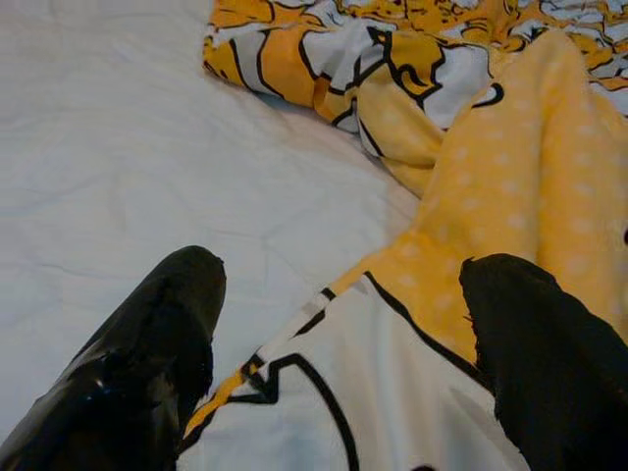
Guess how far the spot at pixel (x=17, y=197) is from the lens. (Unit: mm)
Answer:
Roughly 311 millimeters from the viewpoint.
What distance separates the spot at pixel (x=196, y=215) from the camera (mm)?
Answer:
Around 307 millimeters.
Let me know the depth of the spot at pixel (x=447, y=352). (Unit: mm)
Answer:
It's 204 millimeters away.
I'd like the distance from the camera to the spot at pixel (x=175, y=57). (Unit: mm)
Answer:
499 millimeters or so.
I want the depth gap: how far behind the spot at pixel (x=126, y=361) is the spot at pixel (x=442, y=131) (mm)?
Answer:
Around 253 millimeters, I think.
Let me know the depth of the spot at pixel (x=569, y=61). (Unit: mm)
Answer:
335 millimeters.
